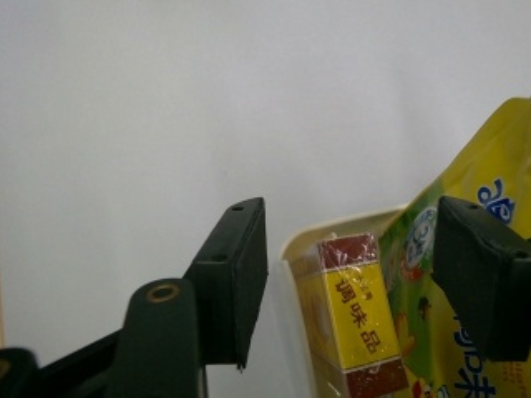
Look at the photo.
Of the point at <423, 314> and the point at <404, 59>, the point at <423, 314> is higher.
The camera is 10.2 inches above the table.
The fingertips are 6.0 inches off the table.
